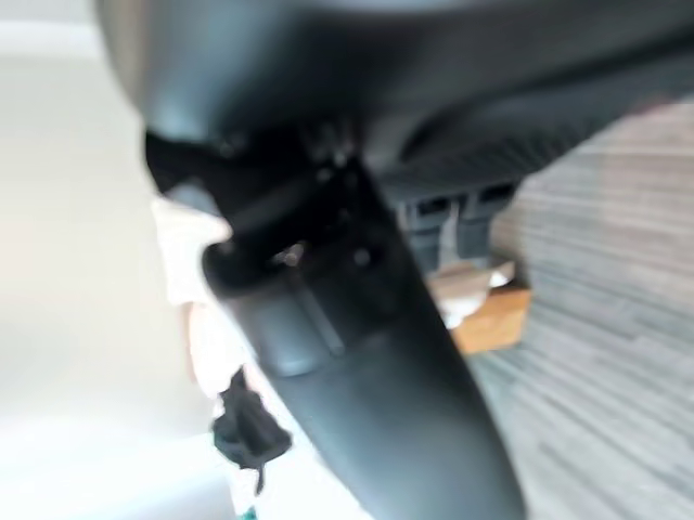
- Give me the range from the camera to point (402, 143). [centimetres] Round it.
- 7 centimetres
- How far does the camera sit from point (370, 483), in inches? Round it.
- 3 inches
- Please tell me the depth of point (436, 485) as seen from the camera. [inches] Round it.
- 3 inches
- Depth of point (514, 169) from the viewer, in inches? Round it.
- 3 inches
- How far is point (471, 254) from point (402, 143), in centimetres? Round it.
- 9 centimetres
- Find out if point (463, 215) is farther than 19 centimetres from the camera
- No
